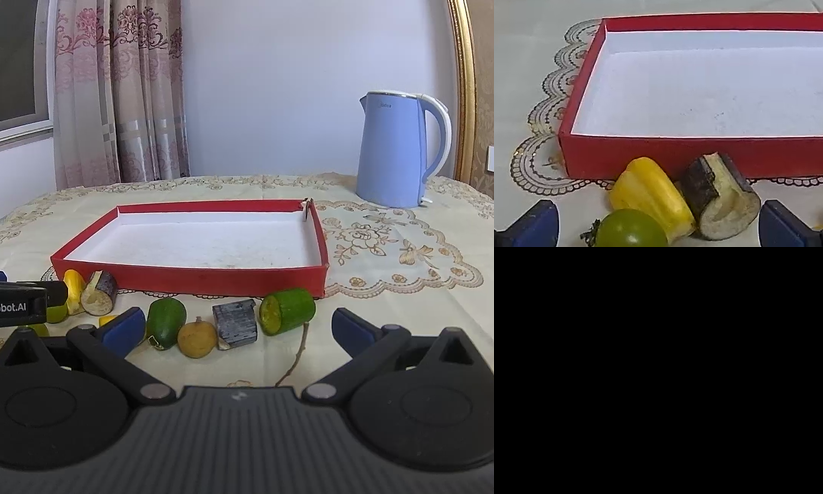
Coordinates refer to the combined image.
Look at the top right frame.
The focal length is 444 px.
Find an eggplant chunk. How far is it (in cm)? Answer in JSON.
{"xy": [721, 196], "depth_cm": 21.3}
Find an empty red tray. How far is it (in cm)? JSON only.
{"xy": [788, 155], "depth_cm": 24.7}
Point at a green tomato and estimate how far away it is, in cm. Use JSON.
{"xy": [631, 243], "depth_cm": 19.5}
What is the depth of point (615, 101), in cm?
34.1
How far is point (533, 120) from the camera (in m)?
0.326
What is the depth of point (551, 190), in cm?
26.2
